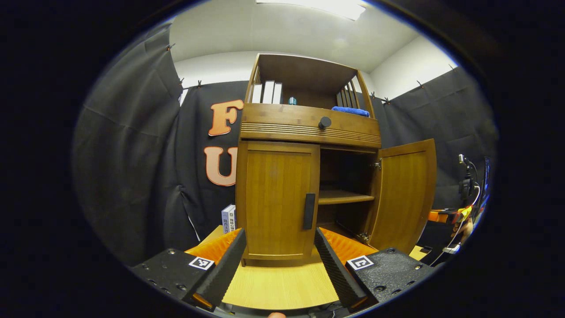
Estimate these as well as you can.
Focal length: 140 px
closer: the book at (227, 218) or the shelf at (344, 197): the shelf
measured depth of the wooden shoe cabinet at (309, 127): 48.6 centimeters
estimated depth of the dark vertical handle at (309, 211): 46.6 centimeters
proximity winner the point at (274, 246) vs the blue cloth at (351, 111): the point at (274, 246)
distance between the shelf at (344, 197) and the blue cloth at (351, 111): 43.2 centimeters
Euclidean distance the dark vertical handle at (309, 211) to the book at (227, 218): 45.7 centimeters
